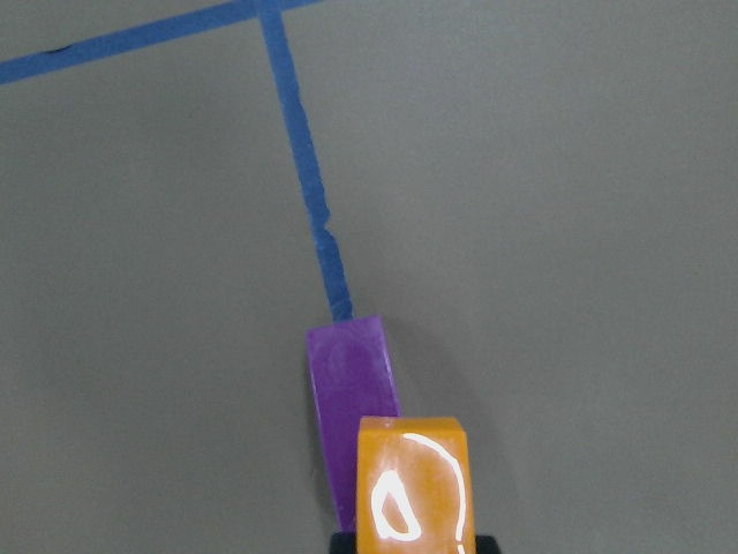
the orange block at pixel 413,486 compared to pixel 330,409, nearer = The orange block at pixel 413,486.
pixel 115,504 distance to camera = 23.1 centimeters.
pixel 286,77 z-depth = 23.7 centimeters.
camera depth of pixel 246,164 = 23.6 centimeters.
